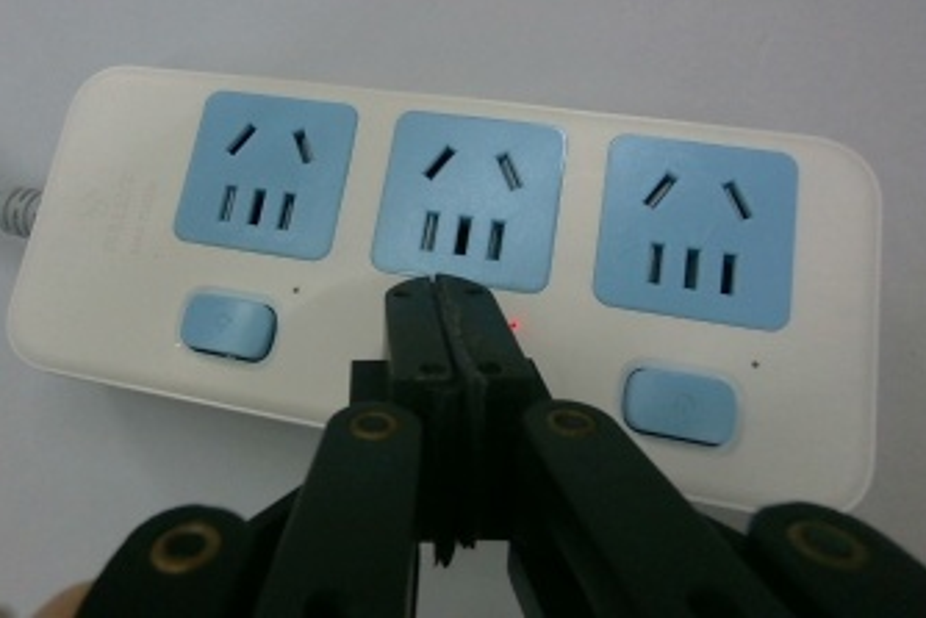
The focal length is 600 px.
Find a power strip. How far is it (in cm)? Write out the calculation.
Pixel: (669, 239)
Edges: (33, 234), (876, 335)
Size in the image = √((876 - 33)² + (335 - 234)²) = 849 px
Real size ≈ 16.4 cm
Depth = focal length · real size / size in the image = 600 · 16.4 / 849 = 11.6 cm
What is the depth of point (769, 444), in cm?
10.2
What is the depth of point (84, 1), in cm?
17.7
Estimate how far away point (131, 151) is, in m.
0.130
